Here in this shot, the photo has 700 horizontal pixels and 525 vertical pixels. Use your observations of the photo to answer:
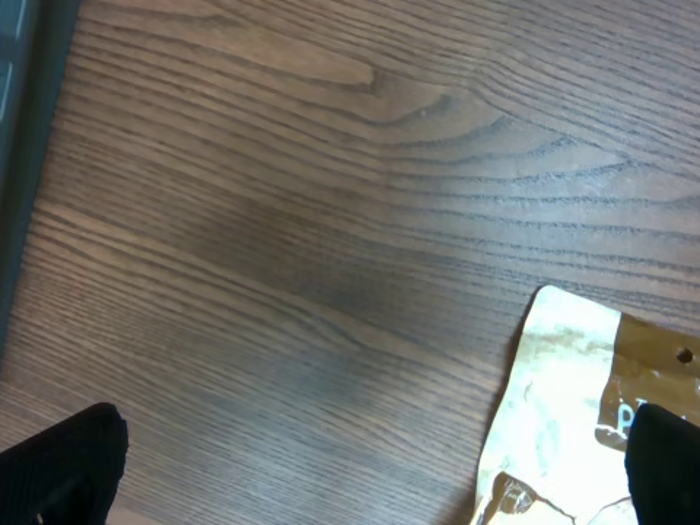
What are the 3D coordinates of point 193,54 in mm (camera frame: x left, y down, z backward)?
(80, -107, -247)

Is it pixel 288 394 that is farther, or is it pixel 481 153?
pixel 288 394

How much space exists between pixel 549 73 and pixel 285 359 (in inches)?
7.87

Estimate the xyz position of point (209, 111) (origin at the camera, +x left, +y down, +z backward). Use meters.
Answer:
(0.073, -0.079, -0.249)

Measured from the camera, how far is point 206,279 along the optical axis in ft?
0.86

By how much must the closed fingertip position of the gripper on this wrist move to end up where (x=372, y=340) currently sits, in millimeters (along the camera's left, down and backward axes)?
(-9, 8, -159)

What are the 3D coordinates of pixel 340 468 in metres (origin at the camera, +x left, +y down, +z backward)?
(0.005, 0.116, -0.265)

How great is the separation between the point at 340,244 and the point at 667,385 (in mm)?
183

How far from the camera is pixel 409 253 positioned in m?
0.25

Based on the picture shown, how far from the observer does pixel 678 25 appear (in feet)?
0.71

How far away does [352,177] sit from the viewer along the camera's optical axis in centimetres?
24.4

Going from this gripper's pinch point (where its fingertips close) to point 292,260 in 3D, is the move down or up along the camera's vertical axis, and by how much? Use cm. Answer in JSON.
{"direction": "up", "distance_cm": 3.5}

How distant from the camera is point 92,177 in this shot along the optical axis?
0.858 feet

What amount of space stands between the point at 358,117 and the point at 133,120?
120 mm

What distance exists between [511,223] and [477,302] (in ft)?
0.14

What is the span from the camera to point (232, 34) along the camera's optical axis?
0.797 ft

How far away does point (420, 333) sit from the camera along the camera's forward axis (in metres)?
0.25

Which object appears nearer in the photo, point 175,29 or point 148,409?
point 175,29

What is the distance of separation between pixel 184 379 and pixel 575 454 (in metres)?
0.22

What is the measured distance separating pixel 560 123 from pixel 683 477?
197 millimetres

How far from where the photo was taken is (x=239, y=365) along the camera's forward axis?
265 mm

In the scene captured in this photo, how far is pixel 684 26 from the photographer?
21.6 centimetres

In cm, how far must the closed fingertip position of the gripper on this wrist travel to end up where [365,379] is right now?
16.5

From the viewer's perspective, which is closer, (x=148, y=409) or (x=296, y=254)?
(x=296, y=254)

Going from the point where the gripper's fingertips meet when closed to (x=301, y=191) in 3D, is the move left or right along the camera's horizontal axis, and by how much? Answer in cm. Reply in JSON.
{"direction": "left", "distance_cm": 2.8}
